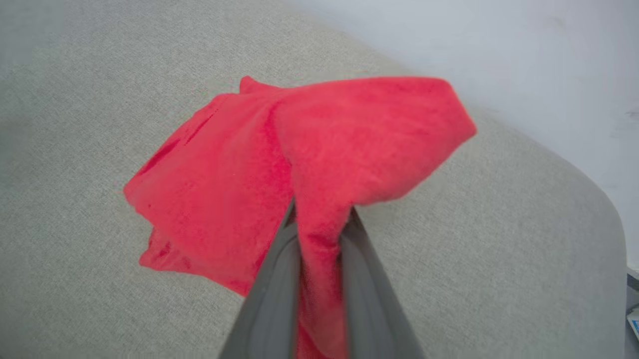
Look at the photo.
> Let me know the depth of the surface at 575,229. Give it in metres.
0.267
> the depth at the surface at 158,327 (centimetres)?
18.2
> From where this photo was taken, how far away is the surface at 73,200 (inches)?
8.2
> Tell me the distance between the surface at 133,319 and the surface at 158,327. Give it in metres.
0.022
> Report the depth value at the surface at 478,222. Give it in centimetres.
24.4
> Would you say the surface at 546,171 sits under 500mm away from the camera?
yes
